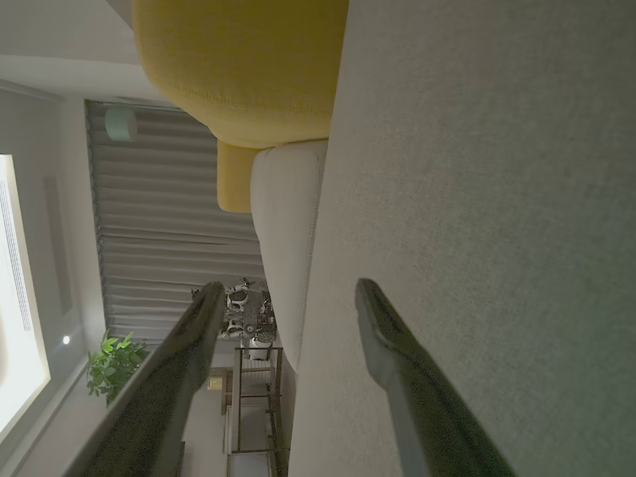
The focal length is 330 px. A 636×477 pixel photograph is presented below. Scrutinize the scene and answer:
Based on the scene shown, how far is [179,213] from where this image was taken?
3.722 meters

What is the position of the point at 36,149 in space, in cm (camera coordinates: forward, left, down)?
(284.2, 264.2, -85.3)

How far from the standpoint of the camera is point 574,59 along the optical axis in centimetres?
12.3

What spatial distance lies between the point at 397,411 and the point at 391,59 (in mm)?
250

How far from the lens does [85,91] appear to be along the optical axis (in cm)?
264.8

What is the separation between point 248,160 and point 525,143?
2.867 metres

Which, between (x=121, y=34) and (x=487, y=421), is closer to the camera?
(x=487, y=421)

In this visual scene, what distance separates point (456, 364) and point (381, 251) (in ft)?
0.314

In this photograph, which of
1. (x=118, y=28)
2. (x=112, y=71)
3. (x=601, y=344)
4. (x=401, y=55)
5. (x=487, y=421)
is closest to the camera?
(x=601, y=344)

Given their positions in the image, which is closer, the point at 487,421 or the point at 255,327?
the point at 487,421

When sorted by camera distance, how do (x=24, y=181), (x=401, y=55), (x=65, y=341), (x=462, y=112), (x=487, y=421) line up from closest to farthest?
(x=487, y=421), (x=462, y=112), (x=401, y=55), (x=24, y=181), (x=65, y=341)

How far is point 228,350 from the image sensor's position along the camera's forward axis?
13.660 ft

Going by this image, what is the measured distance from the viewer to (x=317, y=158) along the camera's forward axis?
0.689 m

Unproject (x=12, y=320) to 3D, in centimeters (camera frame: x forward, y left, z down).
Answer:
(272.8, 291.4, 77.5)

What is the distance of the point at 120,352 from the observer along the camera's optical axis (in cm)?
318.4

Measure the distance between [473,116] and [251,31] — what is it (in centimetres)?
45.7

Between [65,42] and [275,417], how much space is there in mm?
3118

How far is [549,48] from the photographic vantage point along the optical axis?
0.434 ft

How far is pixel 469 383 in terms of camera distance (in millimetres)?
157

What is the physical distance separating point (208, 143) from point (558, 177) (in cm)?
385.1

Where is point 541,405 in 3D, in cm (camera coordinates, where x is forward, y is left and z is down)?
(12.6, -8.6, 6.4)

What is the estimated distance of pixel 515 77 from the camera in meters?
0.146

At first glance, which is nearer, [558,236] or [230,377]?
[558,236]
